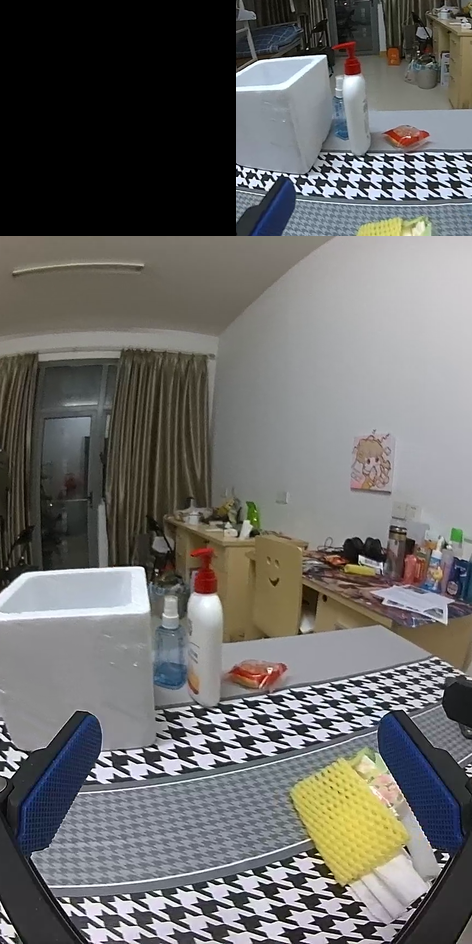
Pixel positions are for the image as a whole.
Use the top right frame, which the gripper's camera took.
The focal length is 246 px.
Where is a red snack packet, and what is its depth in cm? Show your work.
Position in the image: (407, 137)
Opposite edges: (383, 136), (429, 136)
Size in the image = 429 - 383 = 46 px
Physical size ≈ 8.9 cm
Depth = focal length × physical size / size in the image = 246 × 8.9 / 46 = 47.6 cm
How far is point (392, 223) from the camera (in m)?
0.262
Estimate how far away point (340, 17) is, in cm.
380.6
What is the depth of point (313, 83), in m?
0.413
